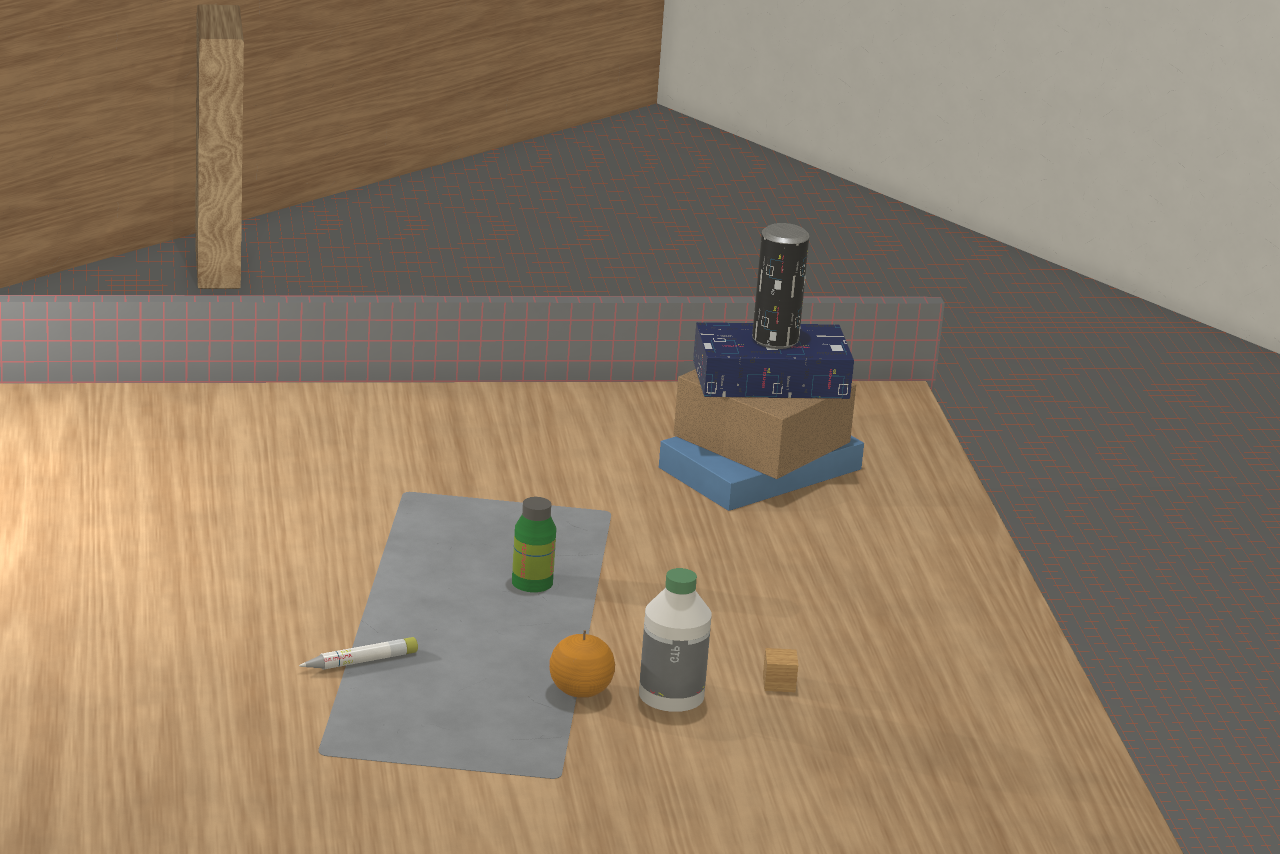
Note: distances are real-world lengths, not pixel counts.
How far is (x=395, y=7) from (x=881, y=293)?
3.886ft

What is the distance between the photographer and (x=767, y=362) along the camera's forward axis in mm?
3434

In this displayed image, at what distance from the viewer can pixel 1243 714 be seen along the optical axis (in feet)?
15.73

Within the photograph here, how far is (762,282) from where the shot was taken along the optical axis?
3429 millimetres

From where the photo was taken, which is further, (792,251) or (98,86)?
(98,86)

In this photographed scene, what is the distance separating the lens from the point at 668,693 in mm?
3034

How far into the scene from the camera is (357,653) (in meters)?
3.08

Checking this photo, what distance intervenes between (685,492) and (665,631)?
485 mm

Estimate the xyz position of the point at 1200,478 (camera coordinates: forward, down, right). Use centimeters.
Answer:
(553.9, 9.3, 100.8)

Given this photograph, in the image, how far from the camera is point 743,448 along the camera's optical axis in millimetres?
3458

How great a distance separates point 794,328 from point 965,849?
2.583 feet

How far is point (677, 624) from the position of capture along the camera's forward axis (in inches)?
118.21

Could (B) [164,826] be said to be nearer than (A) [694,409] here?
Yes

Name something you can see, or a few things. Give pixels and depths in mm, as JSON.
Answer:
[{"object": "box", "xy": [771, 368], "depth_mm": 3438}, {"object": "bottle", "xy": [534, 547], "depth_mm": 3216}]

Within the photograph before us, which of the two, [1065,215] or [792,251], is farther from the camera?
[1065,215]

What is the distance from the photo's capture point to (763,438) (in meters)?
3.43

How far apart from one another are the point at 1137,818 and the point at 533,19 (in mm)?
4068

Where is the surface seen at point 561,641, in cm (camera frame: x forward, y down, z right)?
(304.6, 21.2, -7.8)
